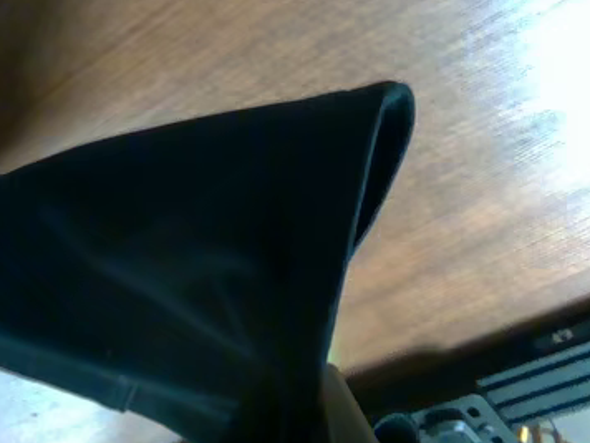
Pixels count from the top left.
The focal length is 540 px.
Between the point at 87,277 and the point at 512,292, the one closer to the camera is the point at 87,277.
In the comparison between the point at 43,40 and the point at 519,276, the closer to the camera is the point at 43,40.
From the point at 87,277 to the point at 519,276 it is 20.8 centimeters.
Measured from the camera, the point at 342,88 is 21.3 centimeters away.
The distance from the point at 512,292 to the point at 43,40 is 24.9 centimeters.
The range from the camera to the point at 35,294 is 23.4 centimeters.
Looking through the camera, the point at 297,57 is about 20.6 centimeters away.
